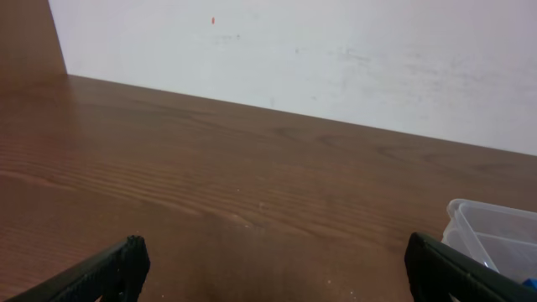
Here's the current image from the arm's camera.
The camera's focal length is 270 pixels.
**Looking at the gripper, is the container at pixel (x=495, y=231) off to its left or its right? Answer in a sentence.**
In the photo, the container at pixel (x=495, y=231) is found to the right of the gripper.

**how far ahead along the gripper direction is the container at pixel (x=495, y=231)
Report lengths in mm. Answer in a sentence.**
Projected onto the approach axis, the distance from the fingertips to the container at pixel (x=495, y=231) comes to 127 millimetres.

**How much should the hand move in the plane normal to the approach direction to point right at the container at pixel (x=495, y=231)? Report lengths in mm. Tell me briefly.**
Move 214 millimetres to the right and 109 millimetres down.

